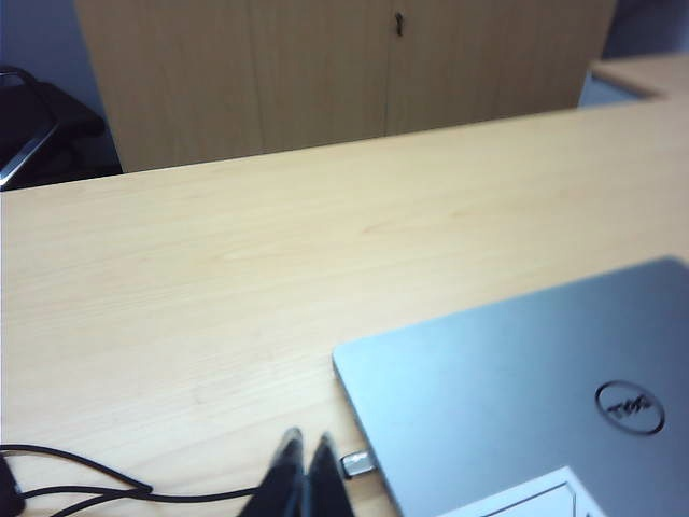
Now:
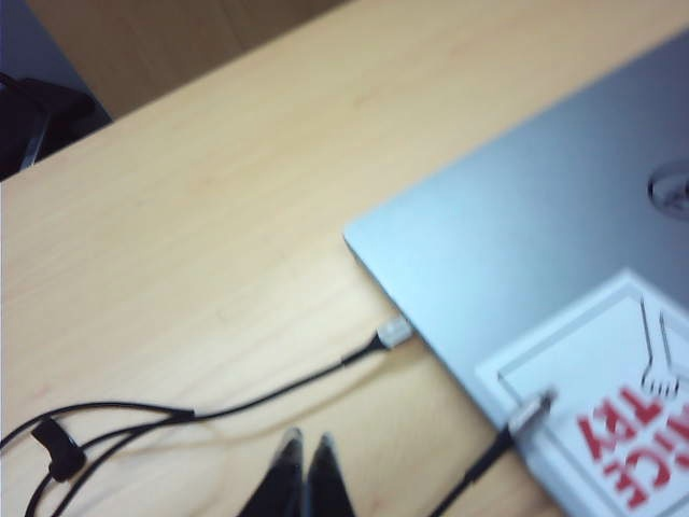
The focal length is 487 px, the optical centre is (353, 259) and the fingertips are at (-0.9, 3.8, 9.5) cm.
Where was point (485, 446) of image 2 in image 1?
out of view
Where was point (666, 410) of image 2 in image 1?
out of view
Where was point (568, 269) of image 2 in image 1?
[521, 450]
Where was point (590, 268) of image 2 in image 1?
[539, 453]
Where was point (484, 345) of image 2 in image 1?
[438, 500]
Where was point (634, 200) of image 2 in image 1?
[585, 402]
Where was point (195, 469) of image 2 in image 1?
out of view
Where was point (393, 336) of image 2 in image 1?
[357, 467]
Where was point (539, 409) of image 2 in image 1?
out of view
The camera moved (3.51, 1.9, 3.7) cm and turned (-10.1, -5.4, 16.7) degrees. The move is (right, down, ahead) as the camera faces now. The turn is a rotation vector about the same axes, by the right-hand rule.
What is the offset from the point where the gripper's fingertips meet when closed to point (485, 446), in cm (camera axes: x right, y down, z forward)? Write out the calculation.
Match in image 1: out of view, so can't triangulate
Depth by eye: about 22.4 cm
Right of the camera = (x - centre x) * depth / focal length = (485 - 353) * 22.4 / 487 = 6.1 cm
Down from the camera = (y - centre y) * depth / focal length = (446 - 259) * 22.4 / 487 = 8.6 cm
From the fingertips = (right, down, depth) - fingertips = (6.1, 8.6, 22.4) - (-0.9, 3.8, 9.5) = (7.0, 4.8, 12.9) cm
If I closed now, would that point be between the fingertips? no
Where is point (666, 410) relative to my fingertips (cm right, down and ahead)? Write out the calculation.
Match in image 1: out of view, so can't triangulate
Depth by eye: about 19.3 cm
Right of the camera = (x - centre x) * depth / focal length = (666 - 353) * 19.3 / 487 = 12.4 cm
Down from the camera = (y - centre y) * depth / focal length = (410 - 259) * 19.3 / 487 = 6.0 cm
From the fingertips = (right, down, depth) - fingertips = (12.4, 6.0, 19.3) - (-0.9, 3.8, 9.5) = (13.3, 2.2, 9.8) cm
If I closed now, would that point be between the fingertips? no
